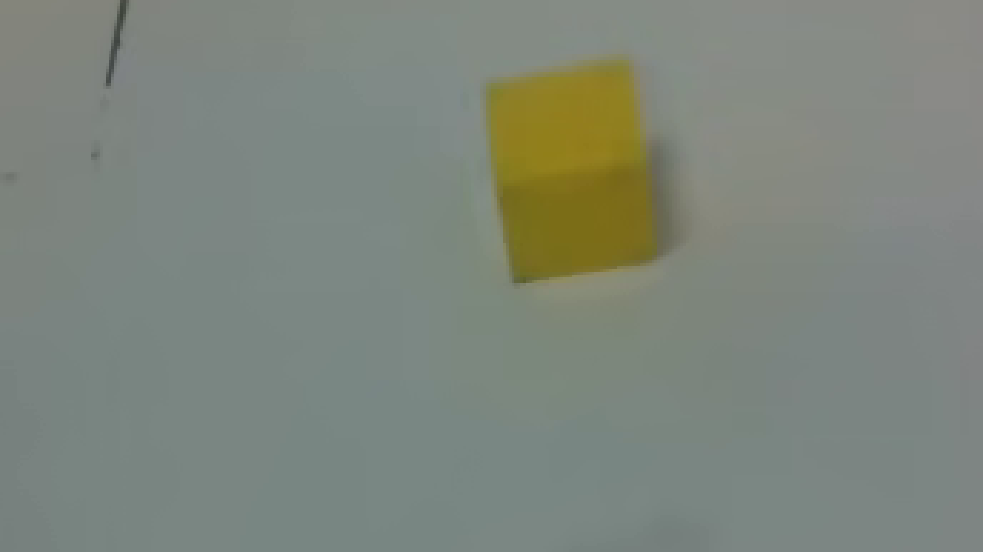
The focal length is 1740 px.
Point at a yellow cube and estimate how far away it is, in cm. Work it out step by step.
Location: (572, 161)
Endpoints: (556, 72), (589, 269)
Size in the image = √((589 − 556)² + (269 − 72)²) = 200 px
Actual size ≈ 5.4 cm
Distance from the camera = focal length × actual size / size in the image = 1740 × 5.4 / 200 = 47.0 cm
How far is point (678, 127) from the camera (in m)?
0.521
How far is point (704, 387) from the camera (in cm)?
45.8
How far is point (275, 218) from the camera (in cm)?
52.2
